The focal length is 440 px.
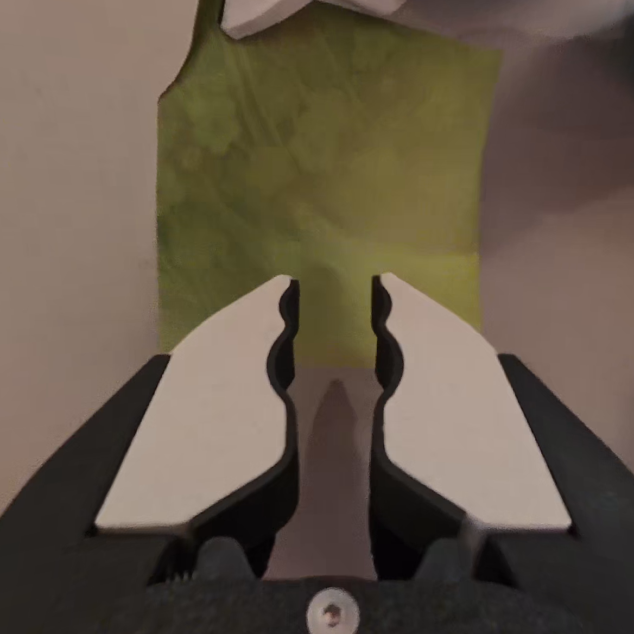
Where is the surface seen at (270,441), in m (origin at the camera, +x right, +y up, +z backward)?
(-0.007, -0.021, -0.075)

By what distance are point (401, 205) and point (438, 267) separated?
0.04 meters

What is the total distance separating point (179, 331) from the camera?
0.21 metres

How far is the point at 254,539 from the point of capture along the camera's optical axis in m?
0.07

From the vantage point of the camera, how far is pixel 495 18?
0.24 meters

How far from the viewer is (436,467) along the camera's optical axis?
0.07 m

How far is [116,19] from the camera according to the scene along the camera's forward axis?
25.5cm

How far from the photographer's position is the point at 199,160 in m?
0.17

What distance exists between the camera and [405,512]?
7.1 cm

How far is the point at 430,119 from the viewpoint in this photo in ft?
0.64

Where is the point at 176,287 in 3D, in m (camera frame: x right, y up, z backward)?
(-0.061, 0.013, -0.198)

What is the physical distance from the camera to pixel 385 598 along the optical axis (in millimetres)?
50

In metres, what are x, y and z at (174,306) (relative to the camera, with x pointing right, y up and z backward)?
(-0.063, 0.005, -0.203)
